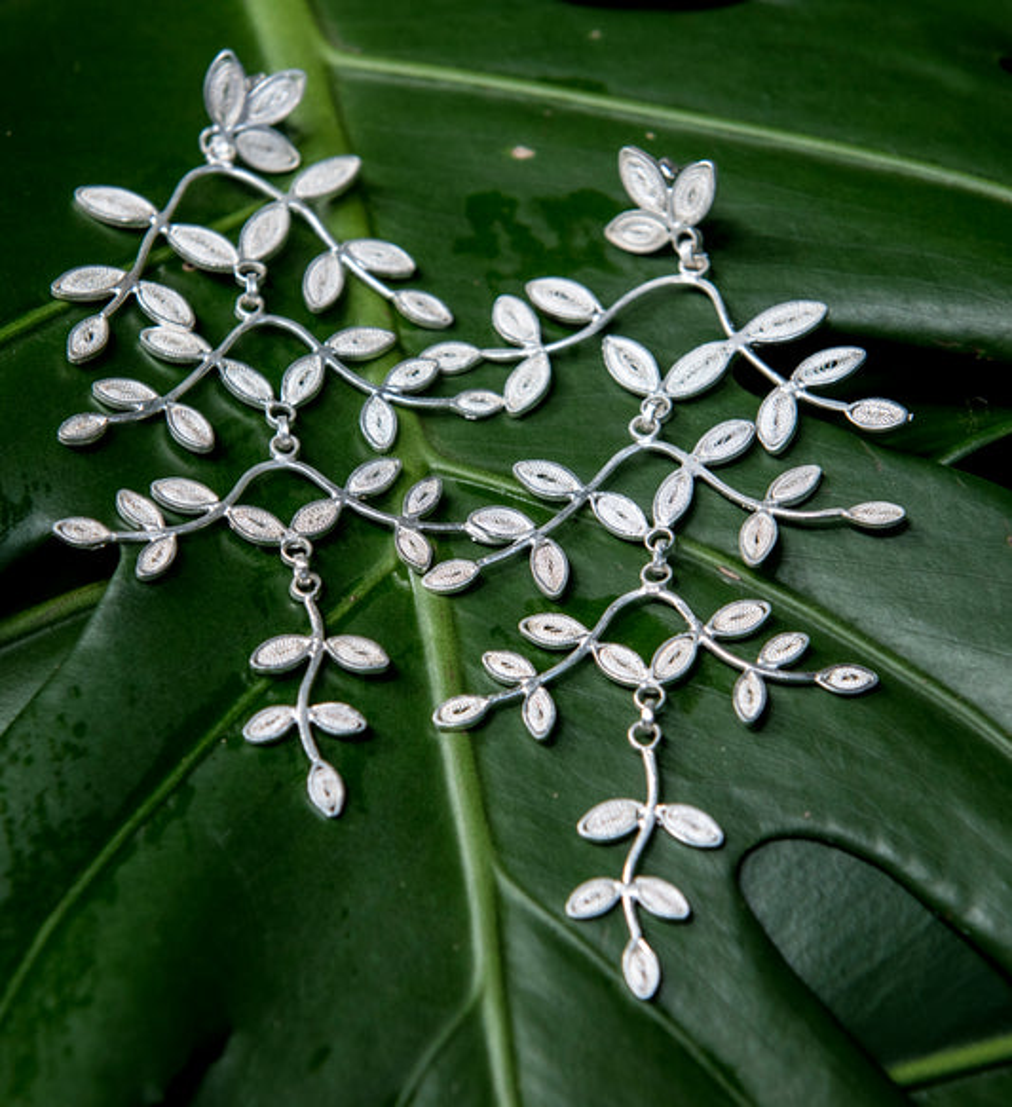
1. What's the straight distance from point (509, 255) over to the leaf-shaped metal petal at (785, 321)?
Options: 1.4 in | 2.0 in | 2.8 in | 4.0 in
1.4 in
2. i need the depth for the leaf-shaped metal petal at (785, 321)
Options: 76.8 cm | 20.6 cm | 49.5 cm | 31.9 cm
20.6 cm
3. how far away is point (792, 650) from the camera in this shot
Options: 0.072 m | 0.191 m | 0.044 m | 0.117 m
0.191 m
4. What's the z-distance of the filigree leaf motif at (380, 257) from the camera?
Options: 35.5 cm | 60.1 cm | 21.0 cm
21.0 cm
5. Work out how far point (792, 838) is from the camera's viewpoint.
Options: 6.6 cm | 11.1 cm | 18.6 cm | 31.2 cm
18.6 cm
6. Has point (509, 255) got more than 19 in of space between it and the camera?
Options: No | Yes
No
